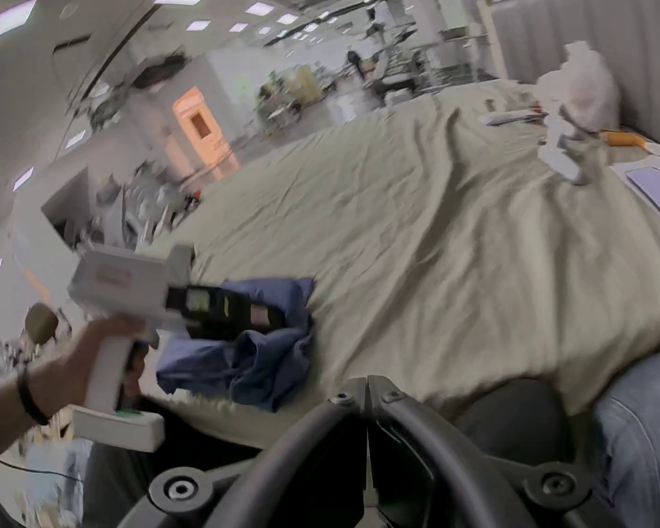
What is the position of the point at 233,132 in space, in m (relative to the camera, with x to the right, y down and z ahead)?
(-2.783, -3.586, 6.545)

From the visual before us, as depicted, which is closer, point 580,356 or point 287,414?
point 580,356

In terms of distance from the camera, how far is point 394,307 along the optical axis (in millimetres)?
266

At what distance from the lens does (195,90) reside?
5807mm

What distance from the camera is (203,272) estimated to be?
52.9 cm

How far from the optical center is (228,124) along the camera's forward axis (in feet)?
21.02

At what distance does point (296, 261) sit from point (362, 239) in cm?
10.8

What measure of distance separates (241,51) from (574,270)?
27.149 feet

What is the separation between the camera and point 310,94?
6.30 m

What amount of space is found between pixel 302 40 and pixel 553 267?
7909mm

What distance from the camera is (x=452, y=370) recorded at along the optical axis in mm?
195

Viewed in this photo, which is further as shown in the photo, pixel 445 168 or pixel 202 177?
pixel 202 177

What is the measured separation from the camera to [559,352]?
15.4 cm

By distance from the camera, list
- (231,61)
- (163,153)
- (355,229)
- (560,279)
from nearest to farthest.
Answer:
(560,279) < (355,229) < (231,61) < (163,153)

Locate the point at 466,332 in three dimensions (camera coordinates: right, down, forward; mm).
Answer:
(121, 63, 211)

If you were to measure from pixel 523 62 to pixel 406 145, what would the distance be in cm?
64.2

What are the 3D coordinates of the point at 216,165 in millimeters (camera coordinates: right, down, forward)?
(-2832, -2380, 5918)

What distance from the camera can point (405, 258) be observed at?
0.31 meters

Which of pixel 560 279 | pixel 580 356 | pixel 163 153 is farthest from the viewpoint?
pixel 163 153

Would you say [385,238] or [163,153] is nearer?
[385,238]

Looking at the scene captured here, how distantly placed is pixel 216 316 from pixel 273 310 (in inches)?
2.56

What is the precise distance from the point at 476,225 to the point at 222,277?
43.1cm

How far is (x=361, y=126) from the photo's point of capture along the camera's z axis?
873mm
